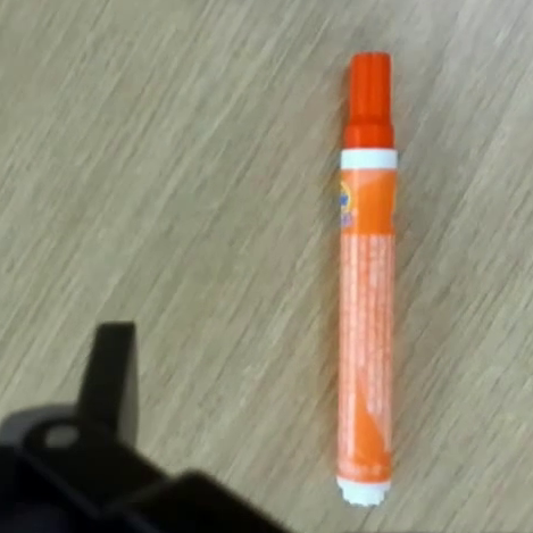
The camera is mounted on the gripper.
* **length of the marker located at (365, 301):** 13cm.
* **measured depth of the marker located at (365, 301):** 24cm.
